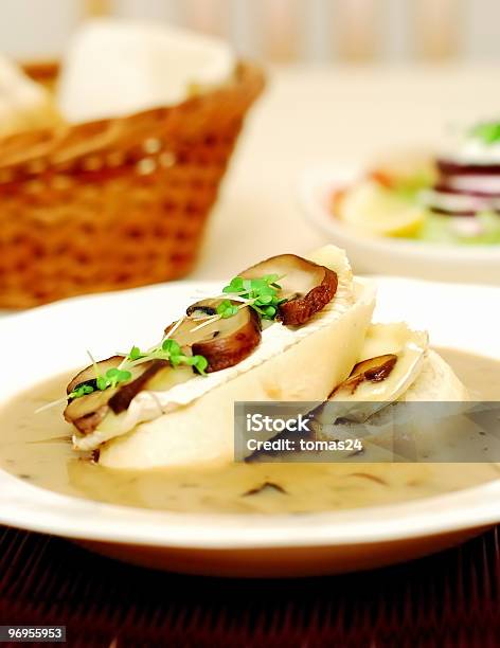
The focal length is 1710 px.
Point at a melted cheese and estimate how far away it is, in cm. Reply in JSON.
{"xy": [217, 379], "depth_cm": 58.4}
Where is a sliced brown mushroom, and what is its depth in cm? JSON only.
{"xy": [298, 286], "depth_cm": 61.1}
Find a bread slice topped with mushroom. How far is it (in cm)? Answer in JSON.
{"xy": [236, 363], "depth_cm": 58.7}
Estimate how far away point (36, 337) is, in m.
0.715
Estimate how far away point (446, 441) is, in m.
0.607
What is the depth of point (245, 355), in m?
0.587
